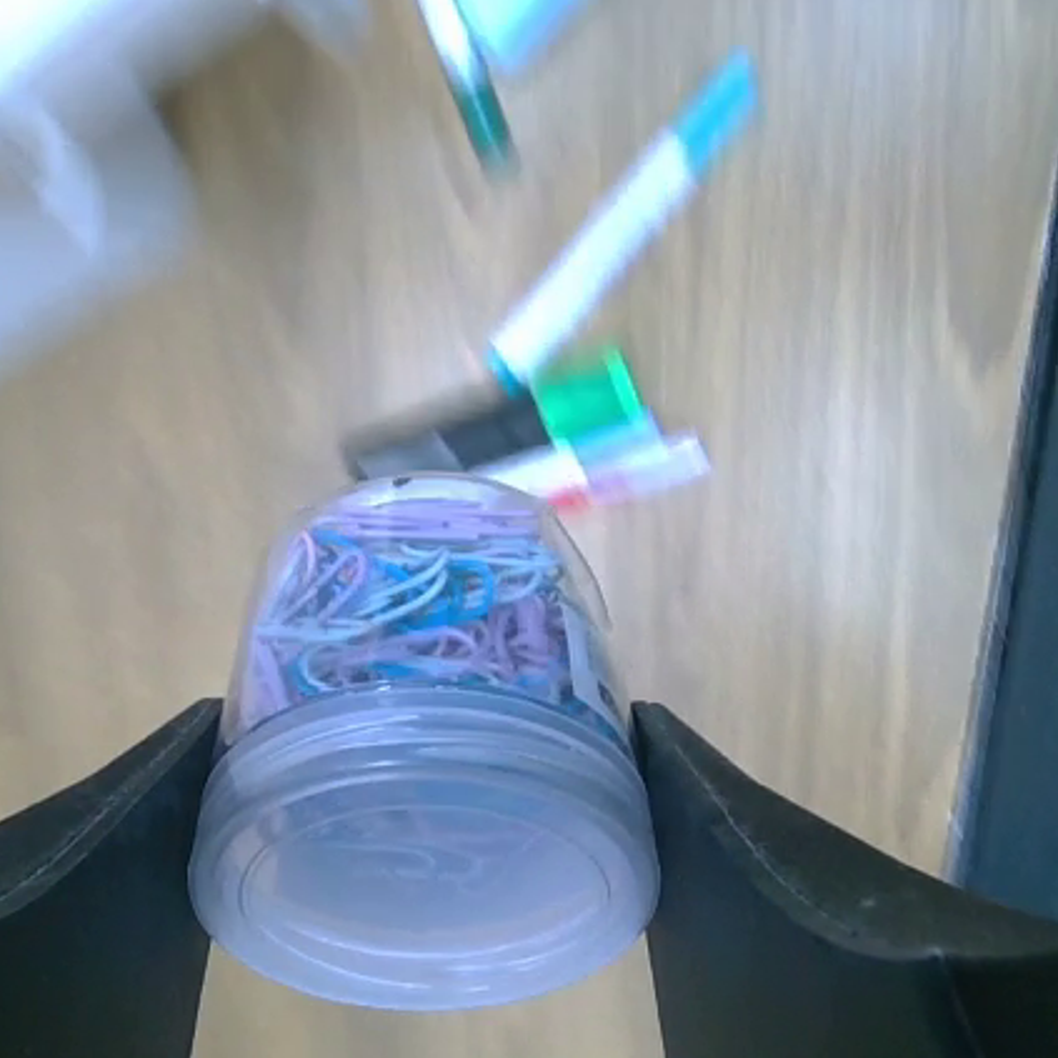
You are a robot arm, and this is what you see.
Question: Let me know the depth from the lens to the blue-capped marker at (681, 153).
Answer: 31.2 cm.

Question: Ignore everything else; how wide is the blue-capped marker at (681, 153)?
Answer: 2.0 cm.

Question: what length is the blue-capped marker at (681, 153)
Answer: 12.4 cm.

